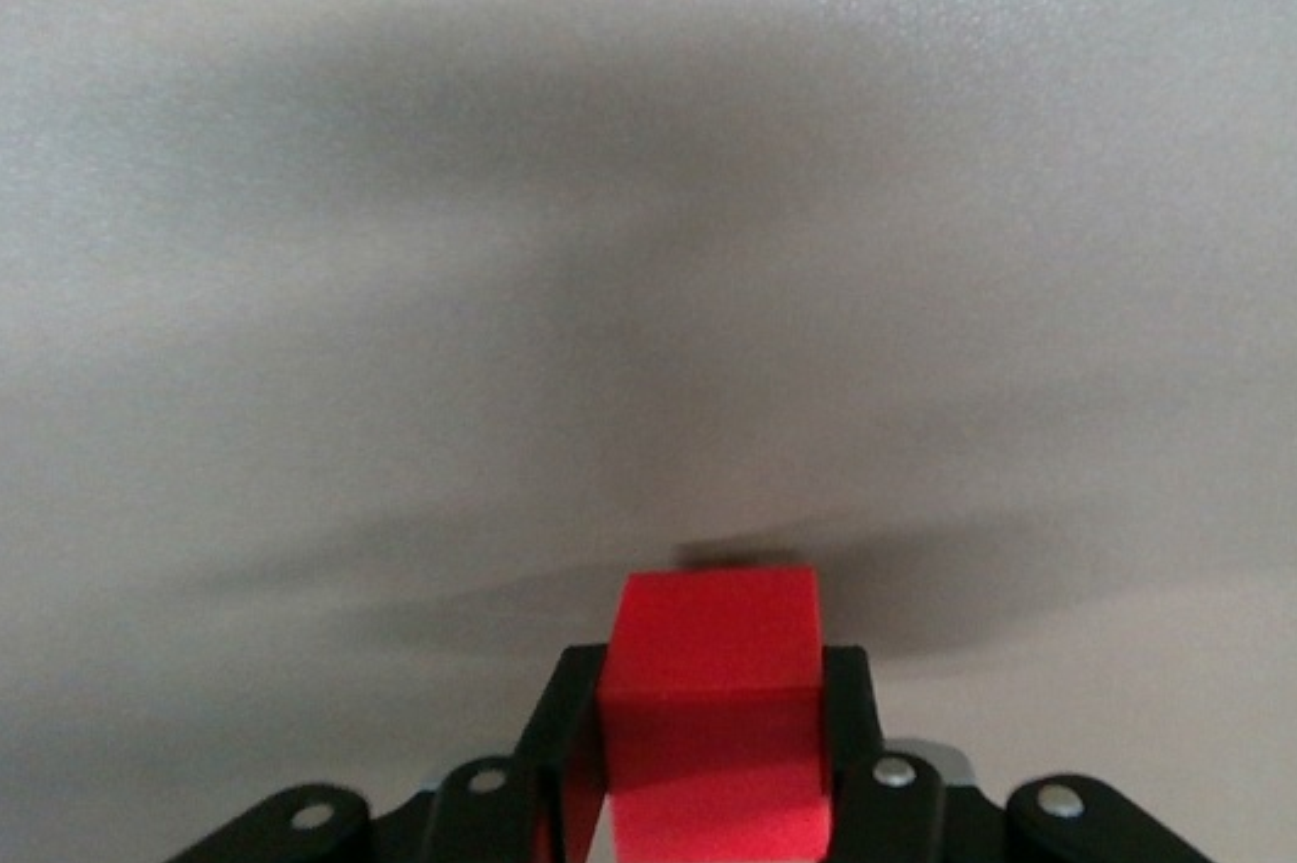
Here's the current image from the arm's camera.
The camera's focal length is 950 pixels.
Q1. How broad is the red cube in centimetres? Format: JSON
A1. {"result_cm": 3.3}

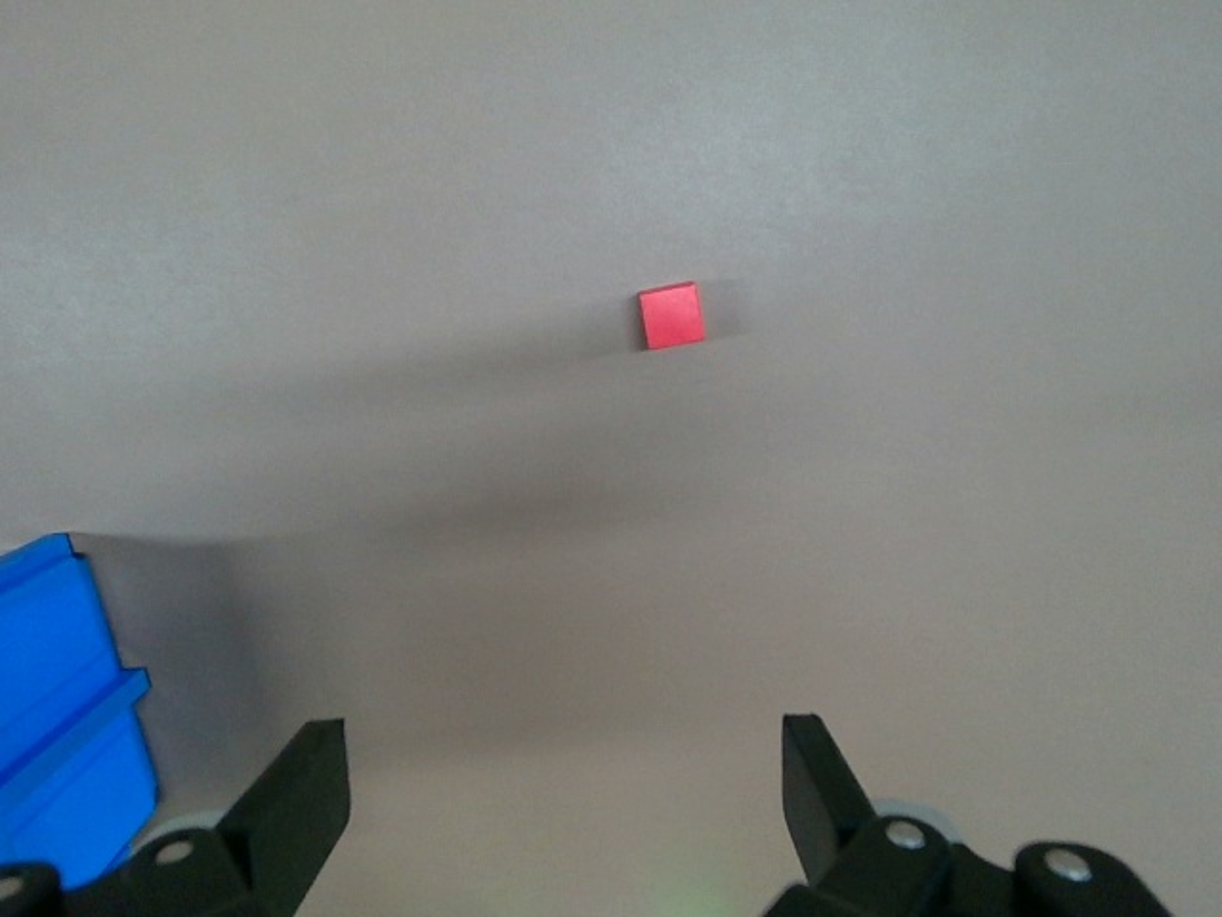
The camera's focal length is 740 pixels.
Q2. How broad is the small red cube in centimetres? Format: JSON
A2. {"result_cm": 3.4}

